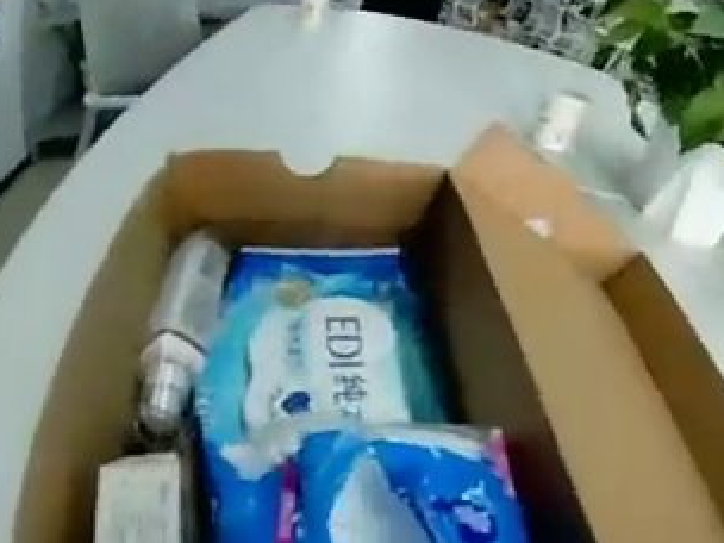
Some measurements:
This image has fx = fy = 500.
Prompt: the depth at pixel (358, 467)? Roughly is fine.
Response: The camera is 13 cm from pixel (358, 467).

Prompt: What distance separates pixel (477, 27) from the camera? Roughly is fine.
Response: Somewhere near 505 cm.

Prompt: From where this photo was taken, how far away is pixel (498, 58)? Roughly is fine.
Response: 114 cm.

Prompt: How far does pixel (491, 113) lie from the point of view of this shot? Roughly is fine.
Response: About 70 cm.

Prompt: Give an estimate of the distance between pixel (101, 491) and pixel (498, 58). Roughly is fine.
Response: I'd say 124 cm.

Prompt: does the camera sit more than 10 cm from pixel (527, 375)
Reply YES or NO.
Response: YES.

